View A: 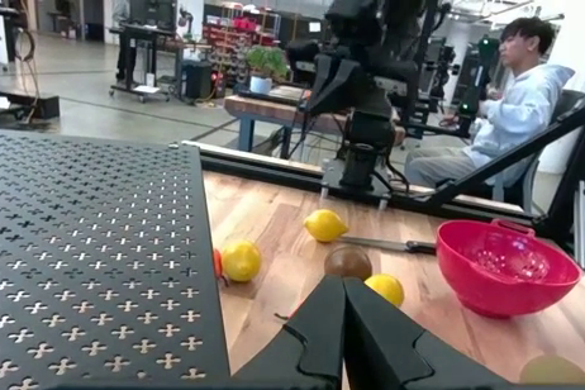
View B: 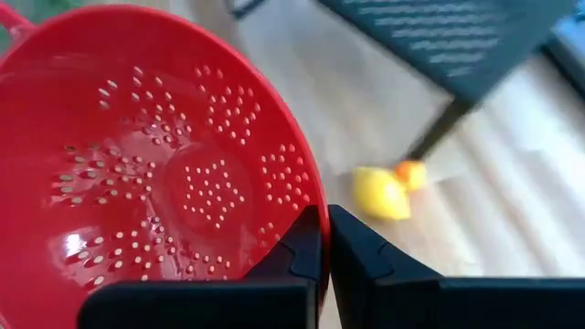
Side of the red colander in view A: right.
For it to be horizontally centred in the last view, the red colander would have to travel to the right.
